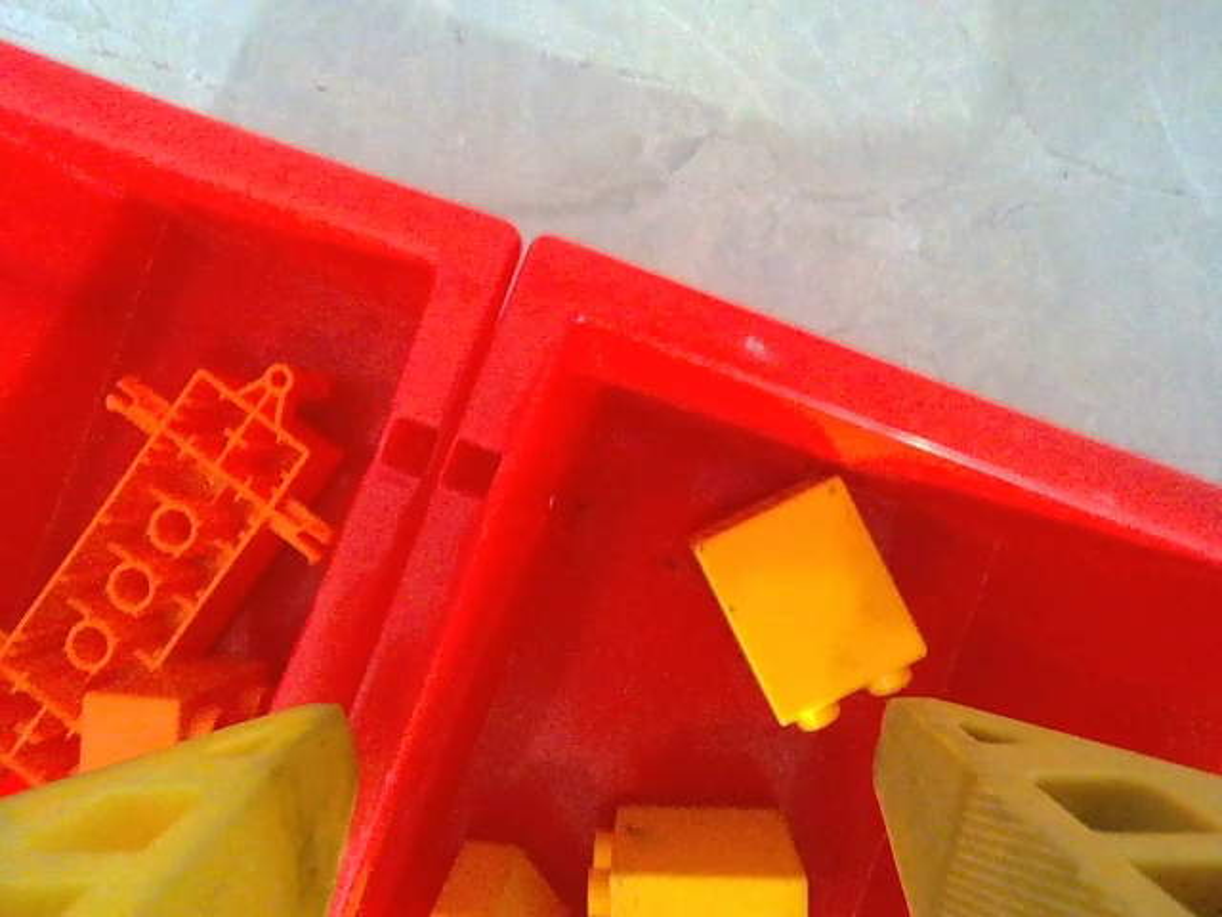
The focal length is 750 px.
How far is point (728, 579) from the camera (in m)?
0.146
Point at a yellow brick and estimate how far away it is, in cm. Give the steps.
Pixel: (806, 598)
Opposite edges: (764, 508), (856, 693)
Apparent size = √((856 - 764)² + (693 - 508)²) = 207 px
Actual size ≈ 4.0 cm
Depth = focal length · actual size / apparent size = 750 · 4.0 / 207 = 14.5 cm
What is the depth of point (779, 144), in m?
0.183
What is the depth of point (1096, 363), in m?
0.177
